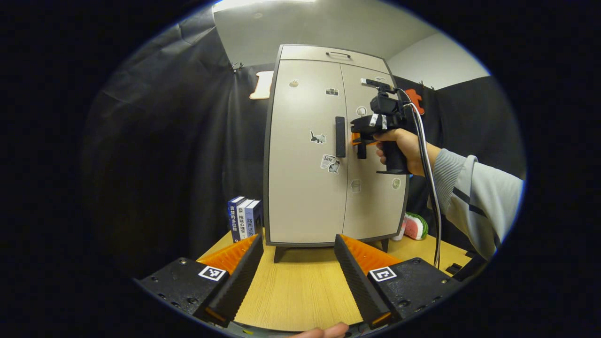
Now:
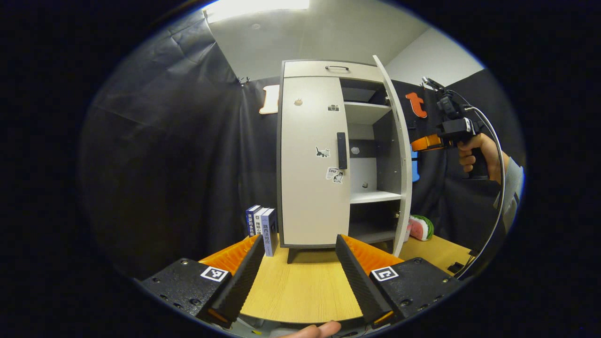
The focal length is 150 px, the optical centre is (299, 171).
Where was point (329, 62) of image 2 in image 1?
[330, 49]
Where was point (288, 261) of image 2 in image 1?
[275, 260]
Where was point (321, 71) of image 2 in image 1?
[321, 56]
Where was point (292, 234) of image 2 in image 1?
[279, 230]
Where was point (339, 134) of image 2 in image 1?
[337, 118]
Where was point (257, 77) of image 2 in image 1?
[251, 63]
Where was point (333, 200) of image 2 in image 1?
[327, 192]
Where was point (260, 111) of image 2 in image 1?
[250, 96]
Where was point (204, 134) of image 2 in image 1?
[188, 117]
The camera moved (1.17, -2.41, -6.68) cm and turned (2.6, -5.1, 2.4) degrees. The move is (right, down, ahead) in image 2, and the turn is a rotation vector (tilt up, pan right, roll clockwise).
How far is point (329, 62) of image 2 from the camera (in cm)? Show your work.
Match in image 1: (330, 49)
Lens distortion: too large to triangulate
Depth by eye ≈ 52.9 cm
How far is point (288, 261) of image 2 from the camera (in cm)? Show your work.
Match in image 1: (275, 260)
Lens distortion: too large to triangulate
Depth by eye ≈ 54.8 cm
